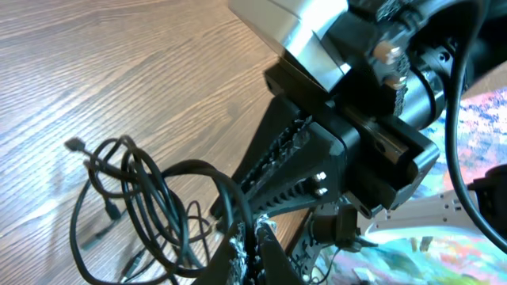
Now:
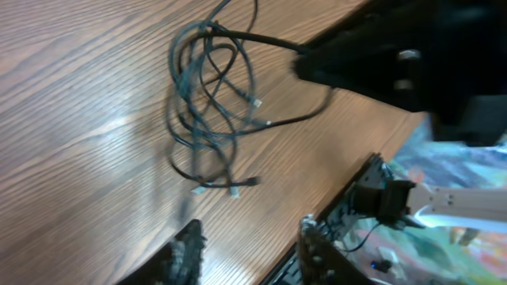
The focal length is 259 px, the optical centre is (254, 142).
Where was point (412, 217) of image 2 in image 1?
[363, 236]
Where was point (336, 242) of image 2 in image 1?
[305, 277]
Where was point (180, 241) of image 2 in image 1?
on the gripper
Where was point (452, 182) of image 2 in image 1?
hidden
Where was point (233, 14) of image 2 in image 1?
[172, 76]
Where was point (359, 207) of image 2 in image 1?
[319, 236]
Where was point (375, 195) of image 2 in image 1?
[331, 222]
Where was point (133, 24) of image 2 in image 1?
[70, 99]
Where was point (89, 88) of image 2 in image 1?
[24, 169]
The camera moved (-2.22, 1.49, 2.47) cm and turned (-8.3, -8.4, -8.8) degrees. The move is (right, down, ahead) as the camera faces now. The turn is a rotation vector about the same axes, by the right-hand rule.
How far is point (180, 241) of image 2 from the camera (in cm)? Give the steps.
In image 1: it moves with the camera, so can't triangulate
Depth by eye ≈ 7.4 cm
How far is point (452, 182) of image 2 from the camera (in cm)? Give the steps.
In image 1: hidden, so can't triangulate
Depth by eye ≈ 101.7 cm
